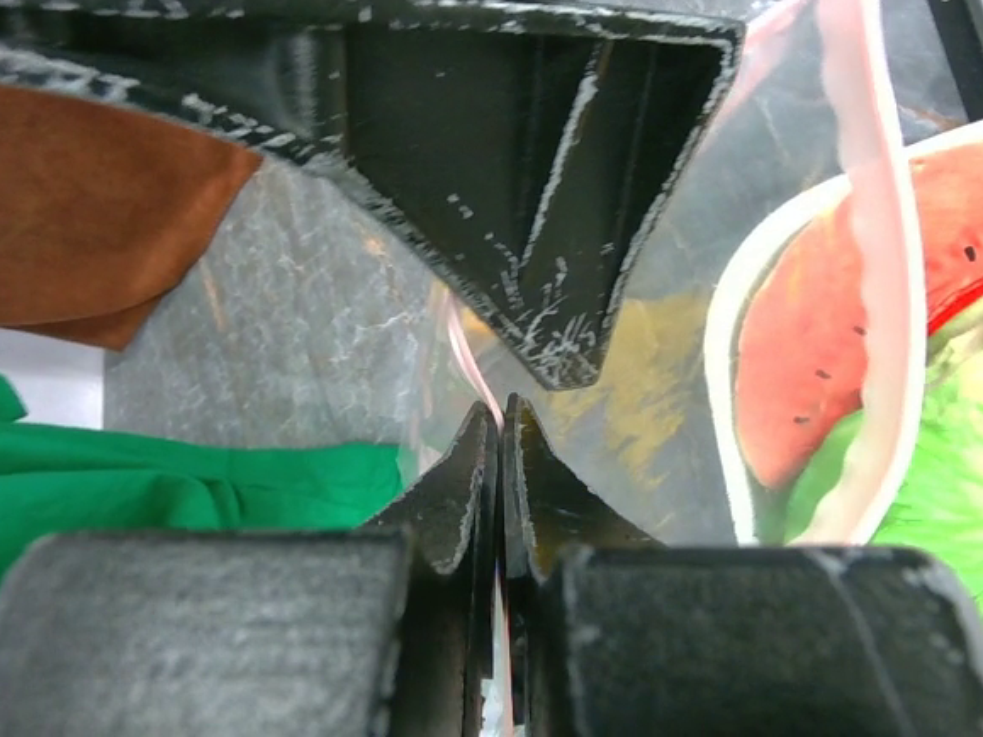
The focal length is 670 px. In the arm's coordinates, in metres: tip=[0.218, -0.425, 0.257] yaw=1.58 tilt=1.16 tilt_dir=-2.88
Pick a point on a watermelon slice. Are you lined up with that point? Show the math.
Watermelon slice: at (800, 367)
Going straight down, the gripper lands at: (734, 449)
Error right in the picture ≈ 0.047 m
Error up in the picture ≈ 0.026 m
Picture right, in the arm's axes = (cos(yaw), sin(yaw)) = (cos(1.58), sin(1.58)) = (-0.009, 1.000)
Picture up, in the arm's axes = (-sin(yaw), cos(yaw)) = (-1.000, -0.009)
Move = error right × picture right + error up × picture up = 0.047 × (-0.009, 1.000) + 0.026 × (-1.000, -0.009) = (-0.026, 0.047) m
Target = tip + move = (0.218, -0.425) + (-0.026, 0.047) = (0.192, -0.378) m
Length of the move = √((-0.026)² + 0.047²) = 0.054 m
Lined up (within 0.02 m)? 0.054 ≥ 0.02, so no
